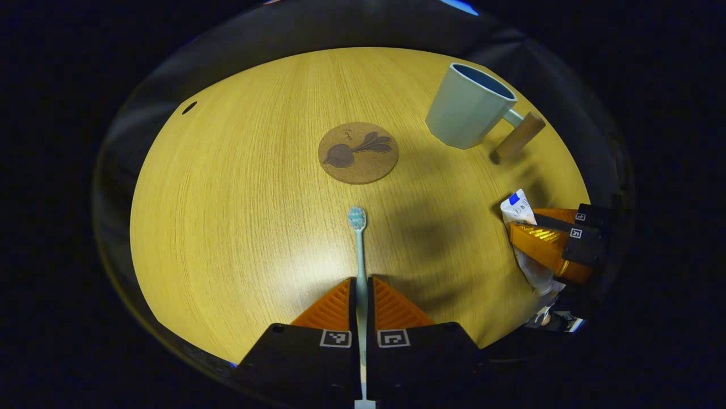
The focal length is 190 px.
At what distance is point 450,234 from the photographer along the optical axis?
14.6 cm

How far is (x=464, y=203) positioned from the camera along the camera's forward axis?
154 mm

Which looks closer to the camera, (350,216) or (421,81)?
(350,216)

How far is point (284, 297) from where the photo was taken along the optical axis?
0.130 meters

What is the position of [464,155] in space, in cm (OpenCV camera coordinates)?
(11.3, -6.5, 17.1)

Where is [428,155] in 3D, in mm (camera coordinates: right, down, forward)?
(67, -60, 169)

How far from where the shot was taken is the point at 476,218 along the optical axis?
150 millimetres

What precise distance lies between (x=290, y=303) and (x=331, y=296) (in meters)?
0.052

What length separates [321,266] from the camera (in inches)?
5.43

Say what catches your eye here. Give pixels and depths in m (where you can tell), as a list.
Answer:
- coaster (358, 151): 0.165 m
- toothbrush (358, 250): 0.139 m
- cup (468, 108)

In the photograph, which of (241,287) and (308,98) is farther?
(308,98)

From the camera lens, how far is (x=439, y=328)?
0.063 m

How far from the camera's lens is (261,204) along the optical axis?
0.152 m

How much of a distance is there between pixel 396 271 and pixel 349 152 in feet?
0.417

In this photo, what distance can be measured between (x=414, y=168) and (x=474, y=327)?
0.644ft

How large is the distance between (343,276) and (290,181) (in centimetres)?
10.7

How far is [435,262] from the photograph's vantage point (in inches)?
5.47

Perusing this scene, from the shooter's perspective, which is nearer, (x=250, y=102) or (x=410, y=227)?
(x=410, y=227)
